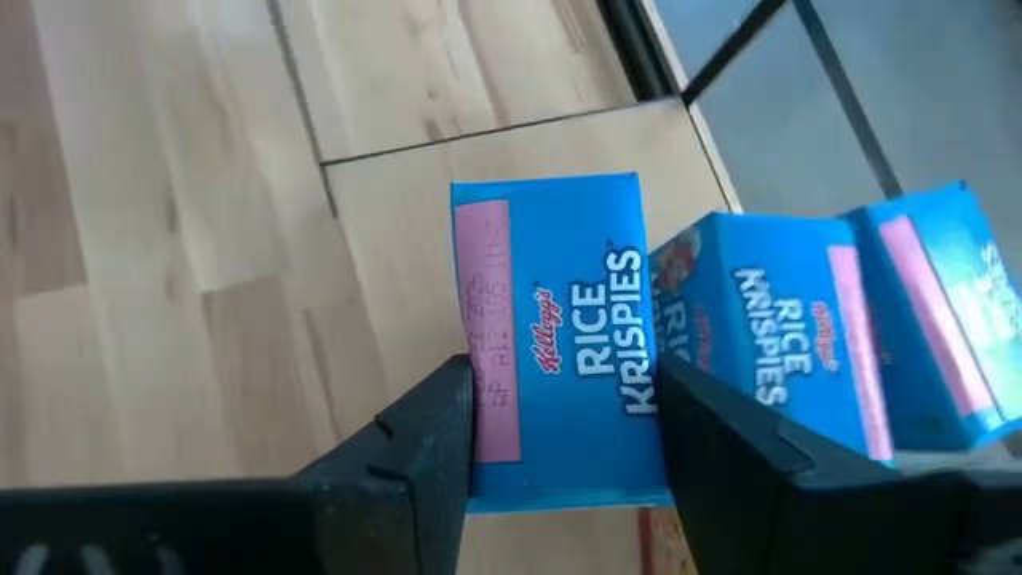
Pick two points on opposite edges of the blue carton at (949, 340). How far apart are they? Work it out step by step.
True size: about 7.1 cm
Edge pixels: (919, 194), (972, 445)
Apparent size = sqrt((972 - 919)^2 + (445 - 194)^2) = 257 px
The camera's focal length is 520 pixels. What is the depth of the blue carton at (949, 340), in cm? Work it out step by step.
Distance = focal length * true size / apparent size = 520 * 7.1 / 257 = 14.4 cm
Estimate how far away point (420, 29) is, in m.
0.319
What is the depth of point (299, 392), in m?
0.256
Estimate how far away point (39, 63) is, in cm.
26.2
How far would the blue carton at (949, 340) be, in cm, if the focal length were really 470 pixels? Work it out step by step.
Distance = focal length * true size / apparent size = 470 * 7.1 / 257 = 13.0 cm
